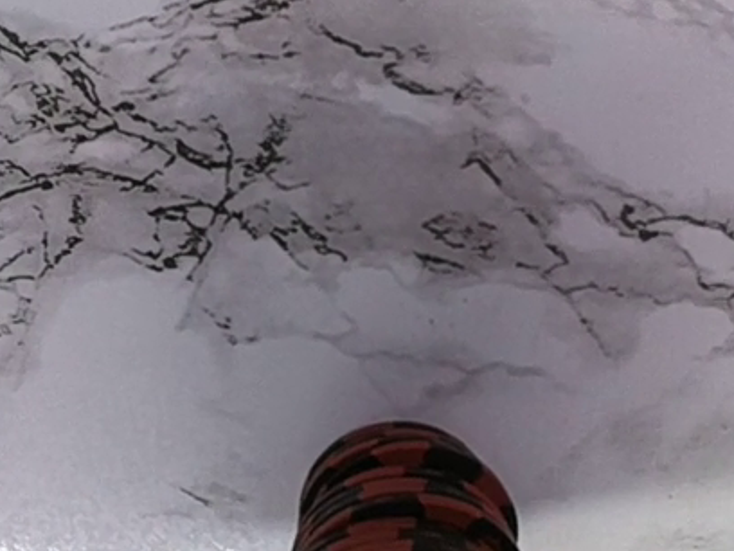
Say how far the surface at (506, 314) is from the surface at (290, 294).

Roughly 4.2 centimeters.

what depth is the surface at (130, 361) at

Roughly 11.8 centimeters.

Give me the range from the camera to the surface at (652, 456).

Roughly 12.1 centimeters.

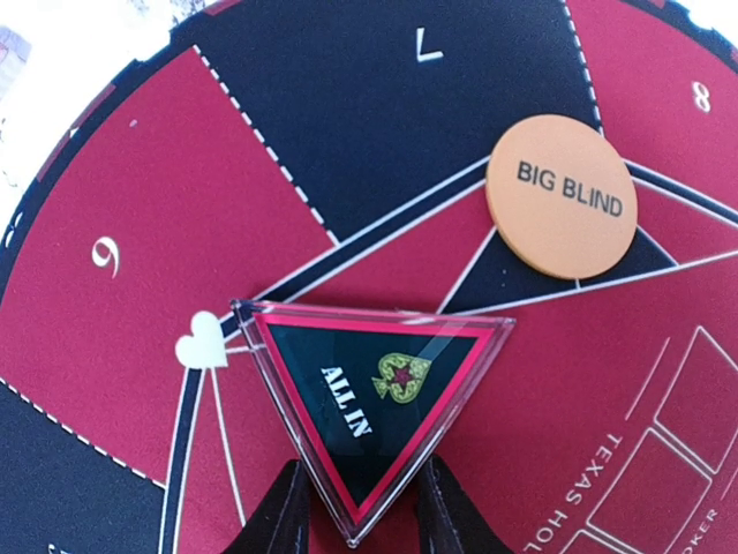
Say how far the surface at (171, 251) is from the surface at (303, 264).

Roughly 3.9 centimeters.

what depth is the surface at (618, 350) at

Roughly 9.7 centimeters.

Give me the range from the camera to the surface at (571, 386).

Roughly 9.6 centimeters.

